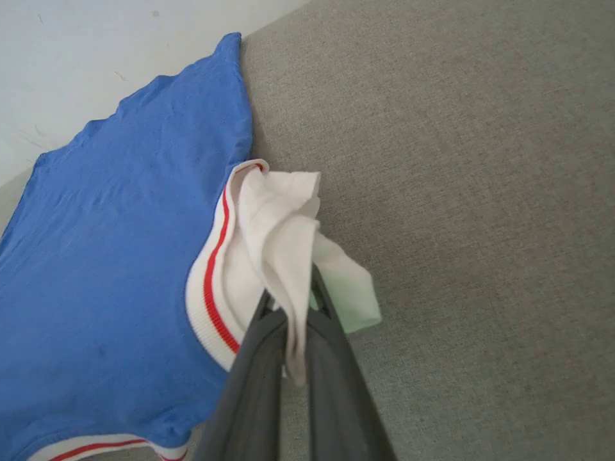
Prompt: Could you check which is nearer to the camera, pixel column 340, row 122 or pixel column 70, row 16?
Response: Of pixel column 340, row 122 and pixel column 70, row 16, nearest the camera position is pixel column 340, row 122.

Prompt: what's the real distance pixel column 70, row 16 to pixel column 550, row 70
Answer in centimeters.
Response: The Euclidean distance from pixel column 70, row 16 to pixel column 550, row 70 measures 60.3 centimeters.

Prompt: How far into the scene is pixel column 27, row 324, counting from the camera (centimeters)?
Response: The scene depth at pixel column 27, row 324 is 22.4 centimeters.

